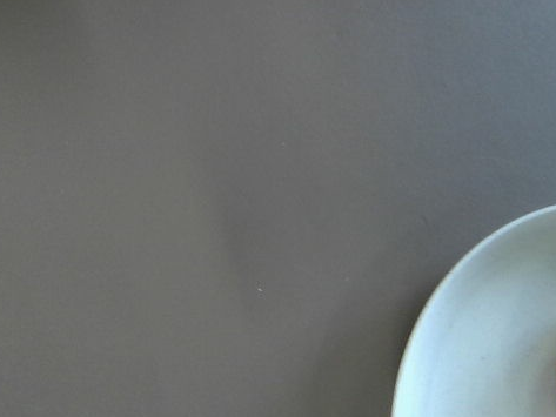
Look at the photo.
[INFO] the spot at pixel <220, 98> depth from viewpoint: 249 mm.
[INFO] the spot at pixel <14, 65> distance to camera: 238 mm.
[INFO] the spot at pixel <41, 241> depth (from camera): 228 mm.
